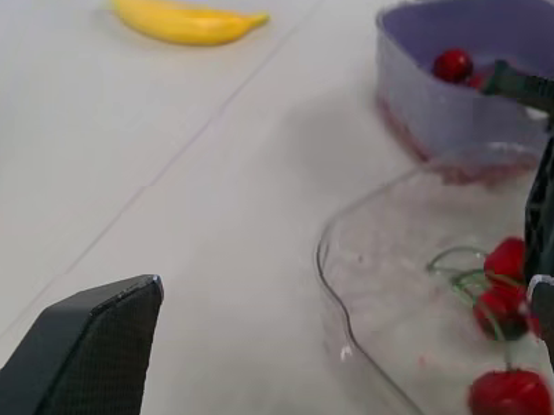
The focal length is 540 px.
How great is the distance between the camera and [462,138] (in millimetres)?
365

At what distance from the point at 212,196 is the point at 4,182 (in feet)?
0.53

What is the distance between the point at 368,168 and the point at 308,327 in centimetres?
14.8

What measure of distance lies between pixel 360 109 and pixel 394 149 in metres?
0.06

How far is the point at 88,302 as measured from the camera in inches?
3.08

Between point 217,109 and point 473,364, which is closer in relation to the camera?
point 473,364

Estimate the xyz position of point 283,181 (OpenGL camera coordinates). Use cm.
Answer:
(0.5, 1.8, -39.3)

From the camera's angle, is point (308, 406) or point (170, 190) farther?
point (170, 190)

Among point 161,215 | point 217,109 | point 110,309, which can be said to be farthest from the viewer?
point 217,109

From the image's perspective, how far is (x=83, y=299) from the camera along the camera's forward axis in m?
0.08

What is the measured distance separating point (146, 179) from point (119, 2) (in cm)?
29.3

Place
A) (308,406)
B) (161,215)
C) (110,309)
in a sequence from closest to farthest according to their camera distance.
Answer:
(110,309) < (308,406) < (161,215)

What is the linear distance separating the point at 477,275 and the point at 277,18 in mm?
405

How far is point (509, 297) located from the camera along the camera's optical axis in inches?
11.03

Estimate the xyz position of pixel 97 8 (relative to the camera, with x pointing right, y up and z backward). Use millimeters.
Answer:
(-208, 229, -652)

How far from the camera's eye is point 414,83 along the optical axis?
37.1 cm

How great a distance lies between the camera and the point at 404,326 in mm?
293

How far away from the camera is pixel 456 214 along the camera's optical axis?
1.157ft

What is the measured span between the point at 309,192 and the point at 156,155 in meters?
0.13

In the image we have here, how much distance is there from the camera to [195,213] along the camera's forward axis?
37.3cm

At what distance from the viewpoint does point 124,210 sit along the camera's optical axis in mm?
381

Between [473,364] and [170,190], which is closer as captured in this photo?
[473,364]

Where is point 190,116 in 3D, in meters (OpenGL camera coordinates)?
(-0.072, 0.076, -0.468)
